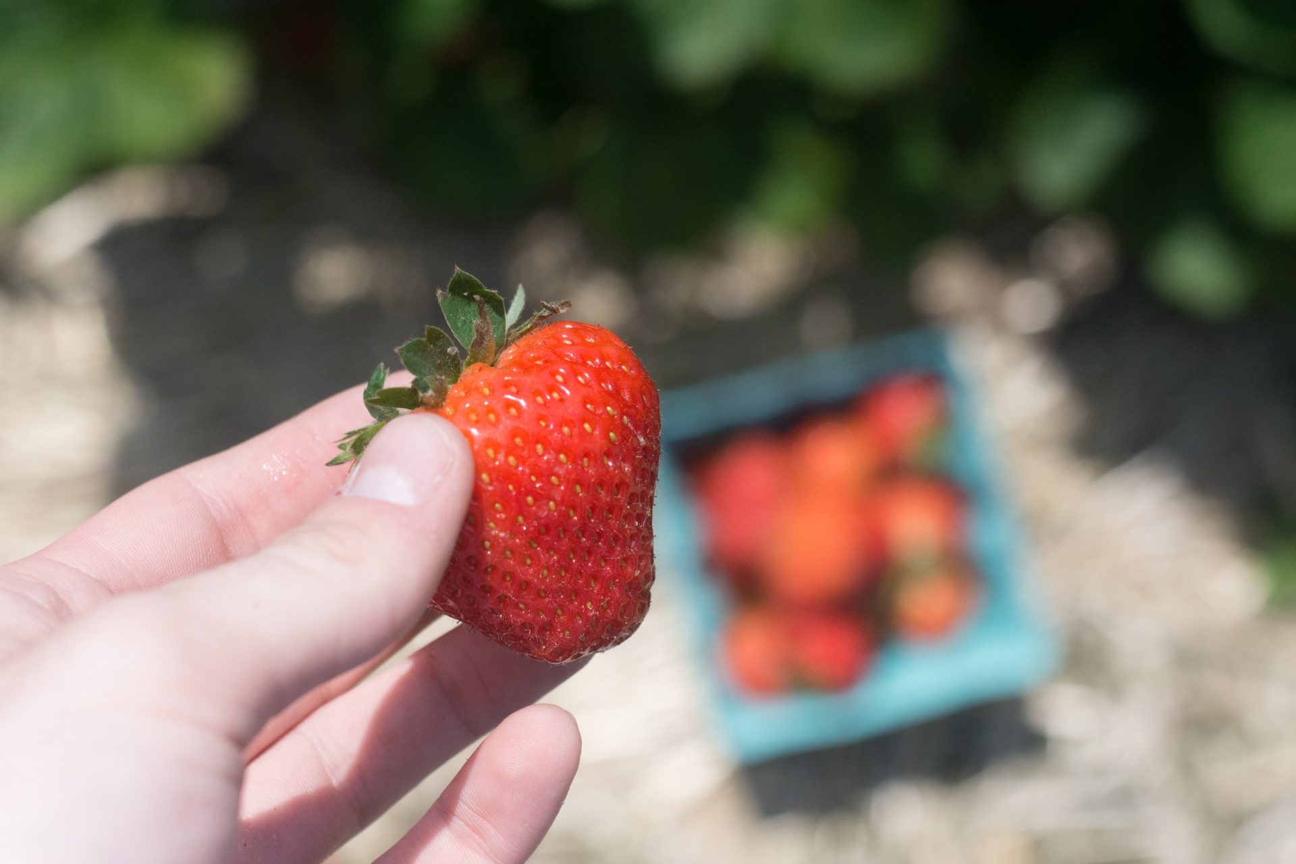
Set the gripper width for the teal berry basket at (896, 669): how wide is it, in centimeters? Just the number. 9.9
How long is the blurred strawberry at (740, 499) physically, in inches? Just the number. 1.5
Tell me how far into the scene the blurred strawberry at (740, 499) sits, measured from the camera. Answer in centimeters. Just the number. 39.2
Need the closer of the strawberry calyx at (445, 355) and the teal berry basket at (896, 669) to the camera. strawberry calyx
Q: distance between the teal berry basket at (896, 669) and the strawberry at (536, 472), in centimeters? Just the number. 18.0
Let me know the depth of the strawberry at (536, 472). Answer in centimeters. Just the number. 23.4
